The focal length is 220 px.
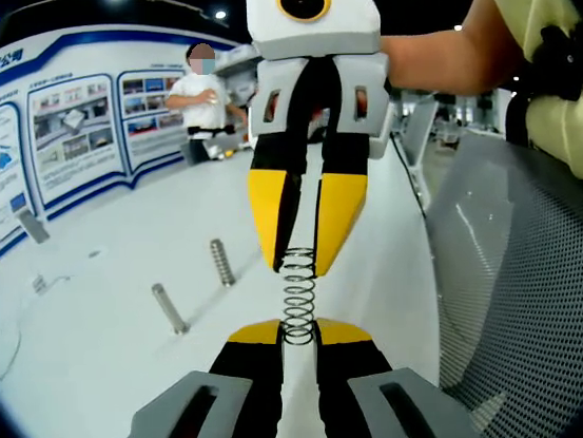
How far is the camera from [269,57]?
11.5 cm

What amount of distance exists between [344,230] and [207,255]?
0.27 m

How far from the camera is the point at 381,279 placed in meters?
0.23

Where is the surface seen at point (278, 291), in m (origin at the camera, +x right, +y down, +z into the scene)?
(-0.014, 0.078, 0.231)

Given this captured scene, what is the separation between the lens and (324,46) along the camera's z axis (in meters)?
0.10

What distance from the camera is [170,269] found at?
284 mm

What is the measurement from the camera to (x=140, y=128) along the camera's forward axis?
1792 mm

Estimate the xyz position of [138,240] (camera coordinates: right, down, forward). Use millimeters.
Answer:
(-319, 45, 386)

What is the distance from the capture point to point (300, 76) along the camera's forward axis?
0.11 meters

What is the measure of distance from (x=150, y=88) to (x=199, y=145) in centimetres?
130.9

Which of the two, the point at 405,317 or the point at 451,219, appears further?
the point at 451,219

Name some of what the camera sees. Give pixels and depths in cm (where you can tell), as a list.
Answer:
- spring (298, 293)
- bare pin (170, 307): 16.9 cm
- grey mesh chair (520, 273)

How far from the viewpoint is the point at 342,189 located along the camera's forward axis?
0.300ft

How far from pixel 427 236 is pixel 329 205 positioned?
10.52 inches

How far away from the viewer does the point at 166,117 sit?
2.06 m

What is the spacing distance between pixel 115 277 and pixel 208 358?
24.3 centimetres

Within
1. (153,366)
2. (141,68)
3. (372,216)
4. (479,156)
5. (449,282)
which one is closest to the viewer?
(153,366)

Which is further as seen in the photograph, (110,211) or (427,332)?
(110,211)
